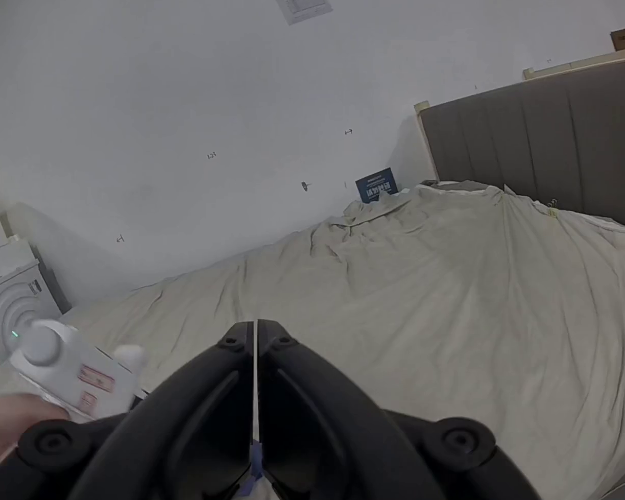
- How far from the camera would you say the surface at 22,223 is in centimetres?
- about 117.9cm
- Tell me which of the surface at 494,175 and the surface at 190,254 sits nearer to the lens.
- the surface at 494,175
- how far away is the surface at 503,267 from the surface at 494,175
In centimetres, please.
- about 40.8cm
